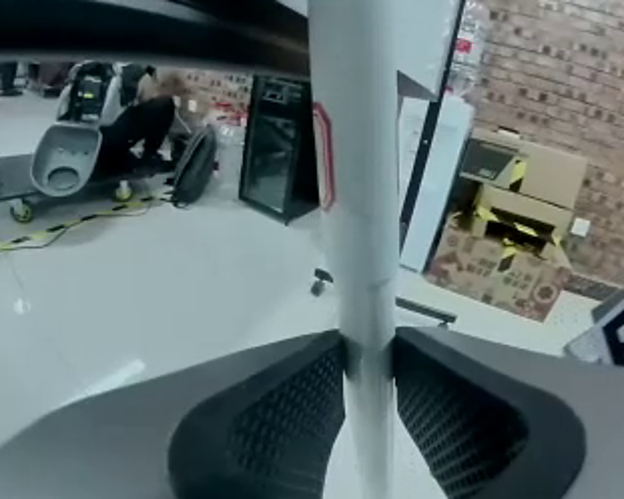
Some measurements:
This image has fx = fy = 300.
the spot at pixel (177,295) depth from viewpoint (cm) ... 107.7
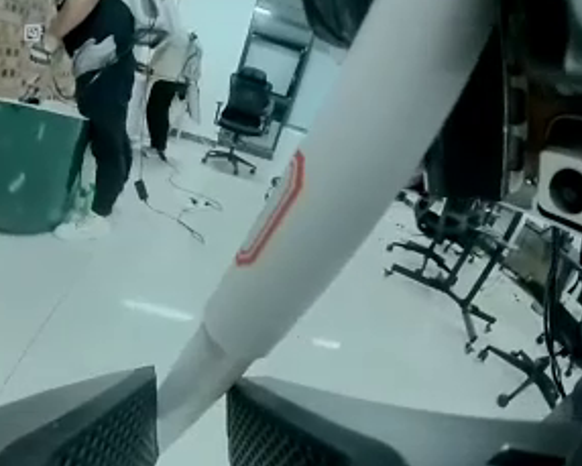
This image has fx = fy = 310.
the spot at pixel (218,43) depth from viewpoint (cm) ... 351.4
